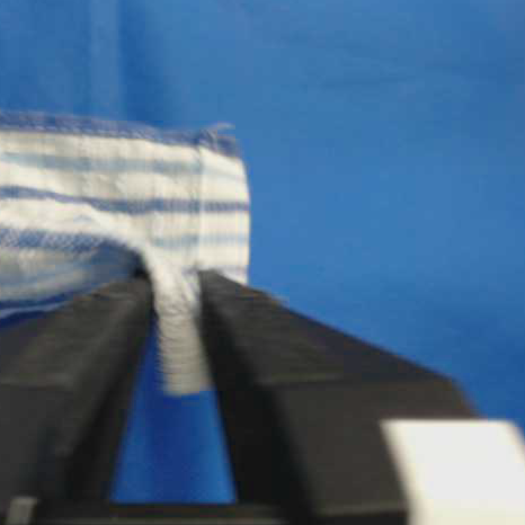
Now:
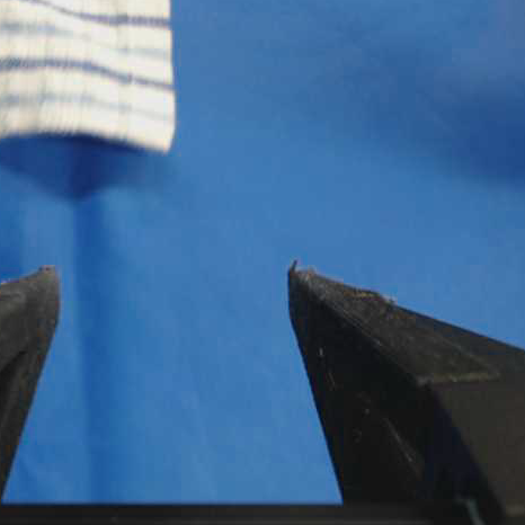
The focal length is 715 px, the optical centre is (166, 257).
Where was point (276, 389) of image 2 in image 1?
out of view
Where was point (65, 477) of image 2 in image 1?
out of view
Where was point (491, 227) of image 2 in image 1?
out of view
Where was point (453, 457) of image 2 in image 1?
on the gripper
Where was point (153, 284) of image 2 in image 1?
out of view
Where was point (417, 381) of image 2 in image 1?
on the gripper
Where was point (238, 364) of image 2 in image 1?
out of view
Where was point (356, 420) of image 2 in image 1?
on the gripper
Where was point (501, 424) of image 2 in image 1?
on the gripper
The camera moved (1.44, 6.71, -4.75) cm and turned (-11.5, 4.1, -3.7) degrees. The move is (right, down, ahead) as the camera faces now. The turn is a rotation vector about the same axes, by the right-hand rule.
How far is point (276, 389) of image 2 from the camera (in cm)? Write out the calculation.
In image 1: out of view, so can't triangulate
Estimated depth ≈ 27.7 cm
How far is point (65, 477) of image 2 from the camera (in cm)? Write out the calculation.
In image 1: out of view, so can't triangulate
Estimated depth ≈ 24.9 cm
